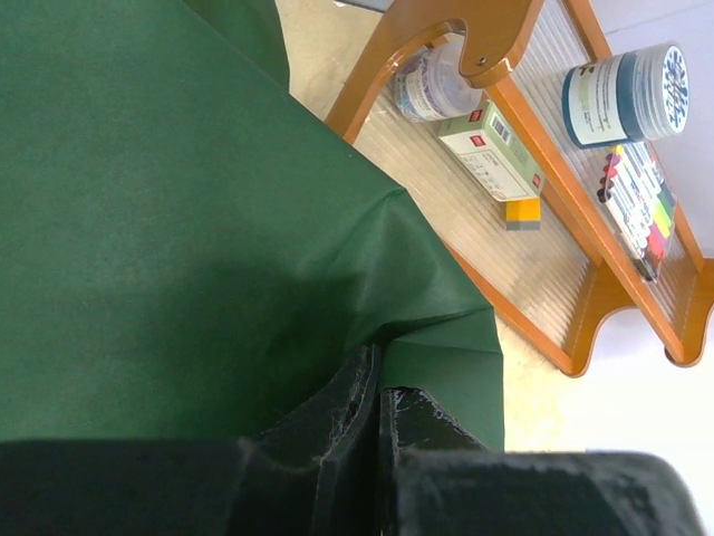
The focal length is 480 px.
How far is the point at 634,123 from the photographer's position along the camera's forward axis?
319 millimetres

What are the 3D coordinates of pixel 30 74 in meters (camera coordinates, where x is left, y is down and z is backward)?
(0.087, -0.052, -0.138)

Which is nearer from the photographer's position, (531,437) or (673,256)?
(673,256)

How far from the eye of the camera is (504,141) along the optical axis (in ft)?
1.455

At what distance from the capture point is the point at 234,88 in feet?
0.481

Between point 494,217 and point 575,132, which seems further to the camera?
point 494,217

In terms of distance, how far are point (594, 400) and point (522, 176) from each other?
47.4cm

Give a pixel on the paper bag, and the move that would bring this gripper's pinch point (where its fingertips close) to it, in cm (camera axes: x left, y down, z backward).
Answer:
(94, 223), offset (8.4, -3.8, 0.0)

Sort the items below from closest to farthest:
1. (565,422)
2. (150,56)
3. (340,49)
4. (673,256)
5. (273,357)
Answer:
(150,56), (273,357), (340,49), (673,256), (565,422)

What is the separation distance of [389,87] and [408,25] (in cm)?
5.7

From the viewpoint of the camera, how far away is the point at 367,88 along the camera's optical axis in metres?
0.382

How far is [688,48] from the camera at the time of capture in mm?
562

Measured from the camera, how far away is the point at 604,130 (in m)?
0.335

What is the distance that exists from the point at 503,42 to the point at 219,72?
201 mm

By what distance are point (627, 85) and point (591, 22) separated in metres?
0.085

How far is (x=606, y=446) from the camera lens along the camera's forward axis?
74.7 cm

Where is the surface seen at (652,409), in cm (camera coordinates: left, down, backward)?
(-44.6, 21.4, -67.9)

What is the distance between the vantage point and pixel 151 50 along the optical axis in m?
0.140
